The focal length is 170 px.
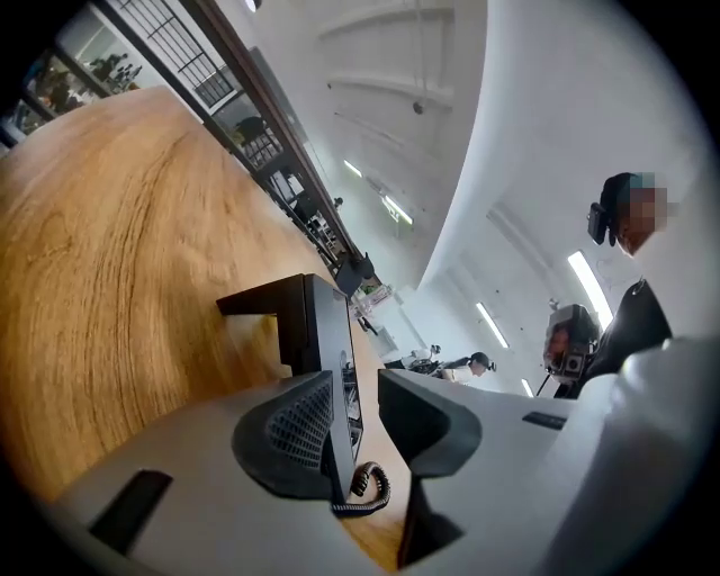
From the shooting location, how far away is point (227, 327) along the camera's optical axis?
0.447 feet

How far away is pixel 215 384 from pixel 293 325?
78 millimetres

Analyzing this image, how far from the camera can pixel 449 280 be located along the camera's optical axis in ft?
16.009

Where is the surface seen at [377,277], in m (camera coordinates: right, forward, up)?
(0.609, 5.339, 0.345)

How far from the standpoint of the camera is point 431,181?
10.408 feet

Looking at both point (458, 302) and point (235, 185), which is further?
point (458, 302)

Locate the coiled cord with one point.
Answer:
(366, 489)

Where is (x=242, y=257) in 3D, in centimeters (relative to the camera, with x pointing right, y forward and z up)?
(-17.2, 22.3, 4.6)

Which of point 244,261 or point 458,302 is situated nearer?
point 244,261

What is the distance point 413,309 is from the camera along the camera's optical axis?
4920 millimetres

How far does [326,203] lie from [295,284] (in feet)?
3.140

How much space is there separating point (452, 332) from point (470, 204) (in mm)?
3830

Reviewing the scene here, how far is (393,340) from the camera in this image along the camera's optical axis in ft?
15.830

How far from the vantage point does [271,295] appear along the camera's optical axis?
121 millimetres

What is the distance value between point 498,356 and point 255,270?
5.980 metres

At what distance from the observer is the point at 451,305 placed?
4715mm

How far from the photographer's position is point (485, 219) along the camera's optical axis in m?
2.588

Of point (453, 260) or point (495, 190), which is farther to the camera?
point (453, 260)
